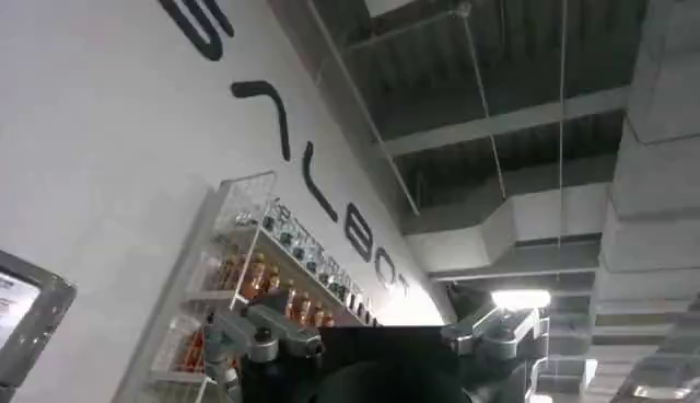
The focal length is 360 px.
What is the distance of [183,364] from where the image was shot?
122.8 cm
